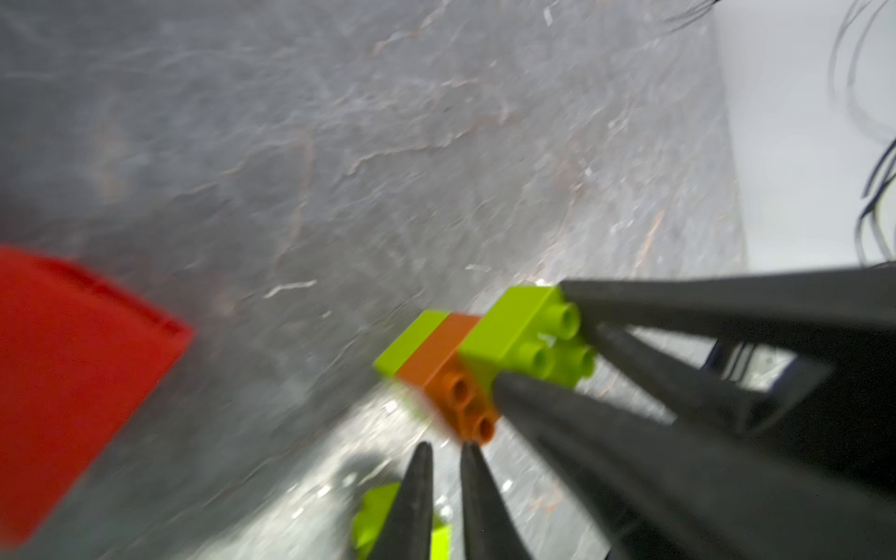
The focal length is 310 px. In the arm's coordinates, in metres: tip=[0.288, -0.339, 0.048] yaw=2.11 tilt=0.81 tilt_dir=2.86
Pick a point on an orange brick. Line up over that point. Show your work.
Orange brick: at (434, 370)
Where the gripper would land: (386, 420)
Gap right in the picture ≈ -0.002 m
Gap up in the picture ≈ 0.026 m
Picture right, in the arm's axes = (cos(yaw), sin(yaw)) = (cos(2.11), sin(2.11)) = (-0.513, 0.858)
Picture up, in the arm's axes = (-sin(yaw), cos(yaw)) = (-0.858, -0.513)
Move = gap right × picture right + gap up × picture up = -0.002 × (-0.513, 0.858) + 0.026 × (-0.858, -0.513) = (-0.021, -0.015) m
Goal = tip + move = (0.288, -0.339) + (-0.021, -0.015) = (0.267, -0.354) m
Distance to move = √((-0.021)² + (-0.015)²) = 0.026 m
Lined up before moving (within 0.02 m)? 0.026 ≥ 0.02, so no
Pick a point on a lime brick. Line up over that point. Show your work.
Lime brick: at (524, 339)
Where the gripper would land: (386, 420)
Gap right in the picture ≈ 0.013 m
Gap up in the picture ≈ 0.035 m
Picture right, in the arm's axes = (cos(yaw), sin(yaw)) = (cos(2.11), sin(2.11)) = (-0.513, 0.858)
Picture up, in the arm's axes = (-sin(yaw), cos(yaw)) = (-0.858, -0.513)
Move = gap right × picture right + gap up × picture up = 0.013 × (-0.513, 0.858) + 0.035 × (-0.858, -0.513) = (-0.037, -0.007) m
Goal = tip + move = (0.288, -0.339) + (-0.037, -0.007) = (0.251, -0.346) m
Distance to move = √((-0.037)² + (-0.007)²) = 0.038 m
Lined up before moving (within 0.02 m)? 0.038 ≥ 0.02, so no
